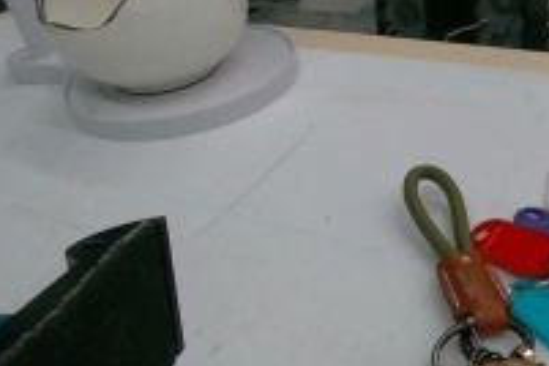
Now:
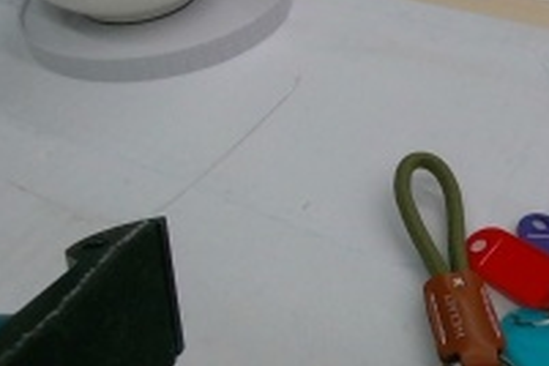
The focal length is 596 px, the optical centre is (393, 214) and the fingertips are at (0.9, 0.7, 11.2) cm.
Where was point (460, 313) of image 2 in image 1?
[469, 282]
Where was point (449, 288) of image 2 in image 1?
[458, 264]
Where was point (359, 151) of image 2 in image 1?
[369, 175]
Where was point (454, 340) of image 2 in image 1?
[466, 301]
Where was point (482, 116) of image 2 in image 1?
[475, 138]
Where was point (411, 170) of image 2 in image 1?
[416, 181]
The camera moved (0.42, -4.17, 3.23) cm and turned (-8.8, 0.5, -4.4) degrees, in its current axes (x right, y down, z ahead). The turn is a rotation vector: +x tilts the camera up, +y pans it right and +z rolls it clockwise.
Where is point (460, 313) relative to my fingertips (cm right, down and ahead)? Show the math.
In image 1: (469, 282)
Lens distortion: small
Without the rotation = (469, 282) rotated by (8.8, -0.5, 4.4) degrees = (461, 196)
Shift in y = 196 - 313 = -117 px
Pixels from centre = 196 - 214 = -18 px
Depth = (focal length * move down - pixels from centre * move ahead) / shift = (596 * (-4.17) - (-18) * 3.23) / (-117) = (-2485.32 - (-58.14)) / (-117) = -2427.18 / (-117) = 20.7 cm
Right of the camera = (x - centre x) * depth / focal length = (460 - 393) * 20.7 / 596 = 2.3 cm
Down from the camera = (y - centre y) * depth / focal length = (313 - 214) * 20.7 / 596 = 3.4 cm
Offset = (right, down, depth) - fingertips = (2.3, 3.4, 20.7) - (0.9, 0.7, 11.2) = (1.4, 2.7, 9.5) cm
Between the fingers? no
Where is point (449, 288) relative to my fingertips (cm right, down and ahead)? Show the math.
In image 1: (458, 264)
Lens distortion: small
Without the rotation = (458, 264) rotated by (8.8, -0.5, 4.4) degrees = (452, 177)
Shift in y = 177 - 288 = -111 px
Pixels from centre = 177 - 214 = -37 px
Depth = (focal length * move down - pixels from centre * move ahead) / shift = (596 * (-4.17) - (-37) * 3.23) / (-111) = (-2485.32 - (-119.51)) / (-111) = -2365.81 / (-111) = 21.3 cm
Right of the camera = (x - centre x) * depth / focal length = (449 - 393) * 21.3 / 596 = 2.0 cm
Down from the camera = (y - centre y) * depth / focal length = (288 - 214) * 21.3 / 596 = 2.6 cm
Offset = (right, down, depth) - fingertips = (2.0, 2.6, 21.3) - (0.9, 0.7, 11.2) = (1.1, 1.9, 10.1) cm
Between the fingers? no
